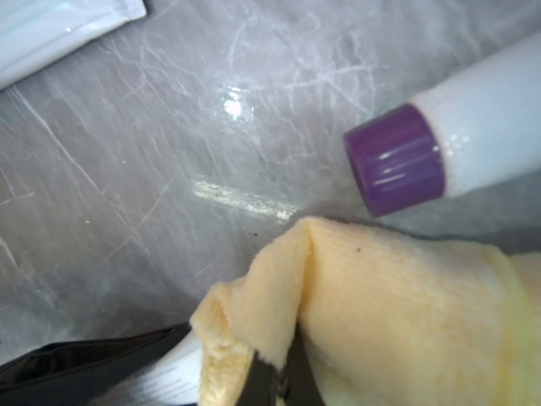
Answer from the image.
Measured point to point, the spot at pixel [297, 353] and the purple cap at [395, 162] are 0.061m apart.
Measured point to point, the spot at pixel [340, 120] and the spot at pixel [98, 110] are 0.124m apart.
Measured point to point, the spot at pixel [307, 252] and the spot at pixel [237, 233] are 0.038m apart.
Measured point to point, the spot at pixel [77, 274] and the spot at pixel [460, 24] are 0.223m apart.
